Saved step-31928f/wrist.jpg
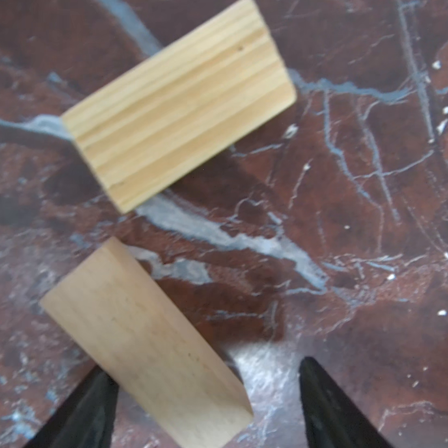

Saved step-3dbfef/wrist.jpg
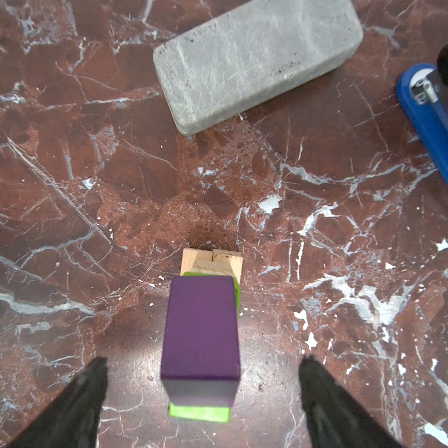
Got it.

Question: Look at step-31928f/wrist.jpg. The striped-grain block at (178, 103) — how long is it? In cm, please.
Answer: 6.1 centimetres

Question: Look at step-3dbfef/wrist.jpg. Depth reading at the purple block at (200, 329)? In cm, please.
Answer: 10.1 centimetres

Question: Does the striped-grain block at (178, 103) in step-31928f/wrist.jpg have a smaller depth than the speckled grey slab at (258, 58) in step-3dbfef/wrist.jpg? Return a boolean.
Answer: True

